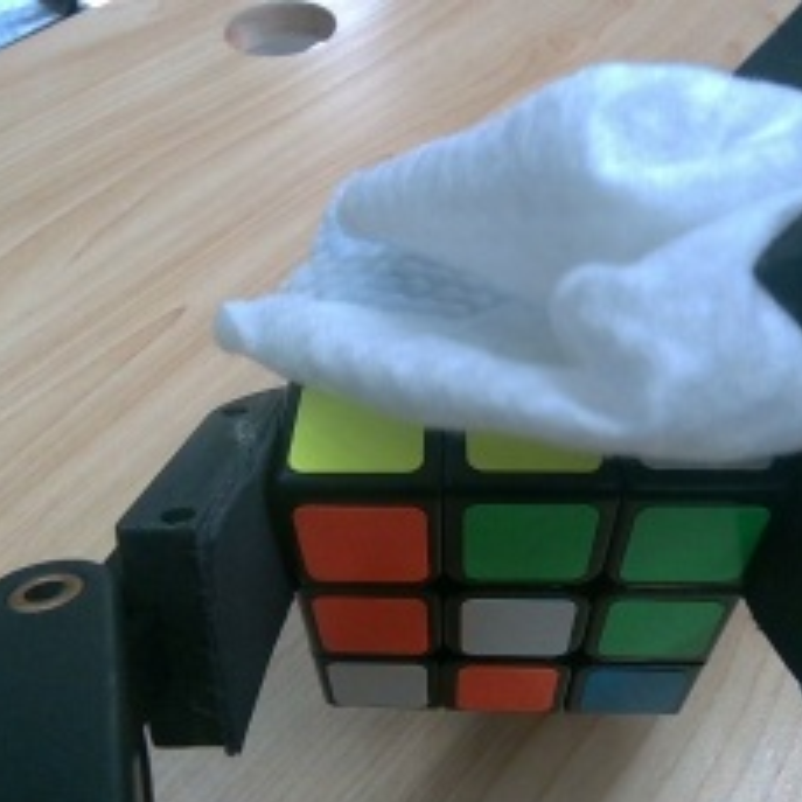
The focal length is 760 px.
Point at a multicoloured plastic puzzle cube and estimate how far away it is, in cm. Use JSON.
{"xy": [520, 569], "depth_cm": 7.9}
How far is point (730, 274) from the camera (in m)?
0.055
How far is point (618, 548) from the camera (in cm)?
7.7
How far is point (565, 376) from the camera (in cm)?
6.6
